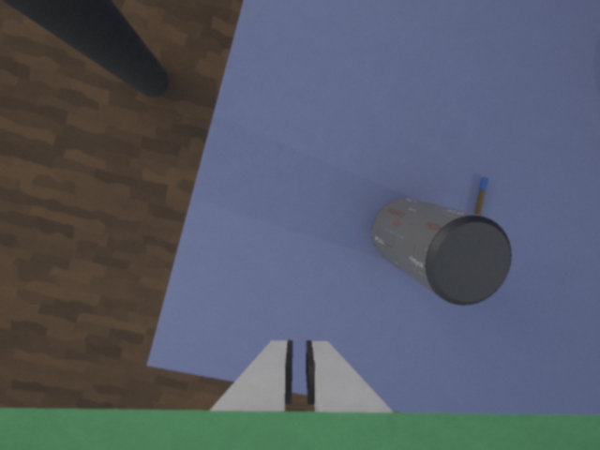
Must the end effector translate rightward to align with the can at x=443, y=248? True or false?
True.
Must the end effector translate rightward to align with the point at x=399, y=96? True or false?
True.
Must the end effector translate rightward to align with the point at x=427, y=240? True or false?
True.
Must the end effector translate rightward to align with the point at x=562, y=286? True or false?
True.
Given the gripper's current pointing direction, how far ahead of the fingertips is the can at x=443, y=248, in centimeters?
12.2 centimeters.
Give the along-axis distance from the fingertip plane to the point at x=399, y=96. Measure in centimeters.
22.1 centimeters.
